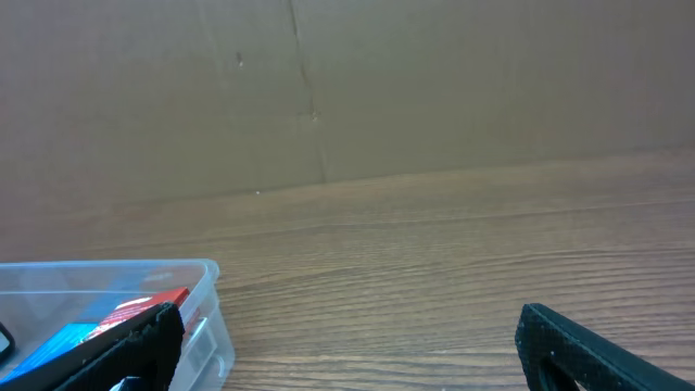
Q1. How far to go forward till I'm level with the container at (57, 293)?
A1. 19.8 cm

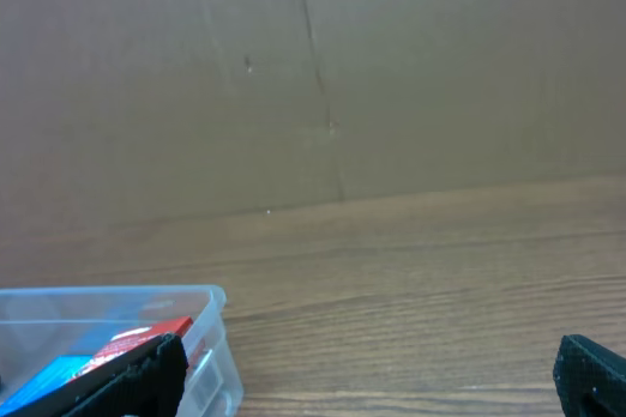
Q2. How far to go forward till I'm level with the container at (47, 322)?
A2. 19.7 cm

